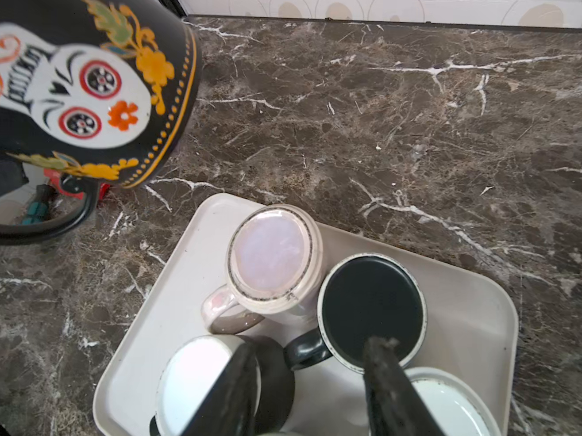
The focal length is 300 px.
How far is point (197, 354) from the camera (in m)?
0.227
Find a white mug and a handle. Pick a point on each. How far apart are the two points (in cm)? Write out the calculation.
White mug: at (274, 254), depth ≈ 23.5 cm
Handle: at (221, 324), depth ≈ 25.8 cm
Difference in the image plane ≈ 7.9 cm
Depth difference = 25.8 − 23.5 = 2.3 cm
Distance = √(difference in the image plane² + depth difference²) = √(7.9² + 2.3²) = 8.2 cm
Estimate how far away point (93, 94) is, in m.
0.098
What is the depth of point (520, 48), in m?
0.424
